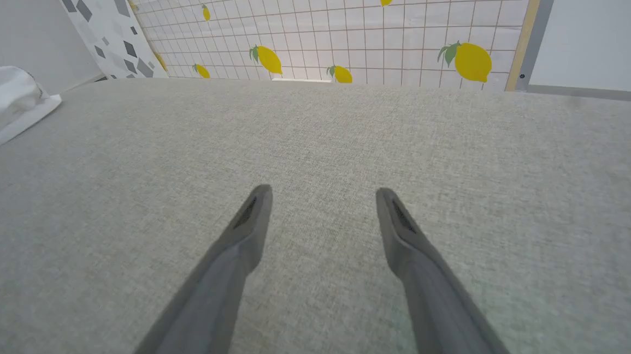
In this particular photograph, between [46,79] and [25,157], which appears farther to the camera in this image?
[46,79]

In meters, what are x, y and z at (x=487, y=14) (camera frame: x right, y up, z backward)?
(0.367, 0.348, -0.558)

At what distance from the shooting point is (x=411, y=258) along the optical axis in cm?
7.9

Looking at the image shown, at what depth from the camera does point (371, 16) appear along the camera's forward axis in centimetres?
66.2

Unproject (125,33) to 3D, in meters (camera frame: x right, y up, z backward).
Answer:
(-0.811, 0.615, -1.099)

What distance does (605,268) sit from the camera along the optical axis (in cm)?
9.5

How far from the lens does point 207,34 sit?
0.92 meters

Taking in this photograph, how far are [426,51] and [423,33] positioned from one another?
46 mm

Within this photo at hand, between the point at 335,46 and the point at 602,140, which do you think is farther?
the point at 335,46

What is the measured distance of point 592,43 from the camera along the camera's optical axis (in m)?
0.64

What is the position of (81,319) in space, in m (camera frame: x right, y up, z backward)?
(-0.098, -0.060, -0.109)

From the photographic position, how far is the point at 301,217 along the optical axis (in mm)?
134

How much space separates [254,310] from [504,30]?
0.73m

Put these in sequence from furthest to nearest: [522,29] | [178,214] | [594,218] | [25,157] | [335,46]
[335,46] → [522,29] → [25,157] → [178,214] → [594,218]

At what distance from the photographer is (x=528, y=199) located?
124mm

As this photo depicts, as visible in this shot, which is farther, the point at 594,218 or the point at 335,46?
the point at 335,46

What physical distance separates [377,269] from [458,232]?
0.129ft

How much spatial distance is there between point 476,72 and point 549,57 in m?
0.25

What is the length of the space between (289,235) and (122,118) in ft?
0.84

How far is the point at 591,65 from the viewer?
2.184 ft

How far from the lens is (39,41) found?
1.42 metres

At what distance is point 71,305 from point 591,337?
0.642 ft

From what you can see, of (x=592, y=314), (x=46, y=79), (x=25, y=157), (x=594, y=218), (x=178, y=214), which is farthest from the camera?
(x=46, y=79)
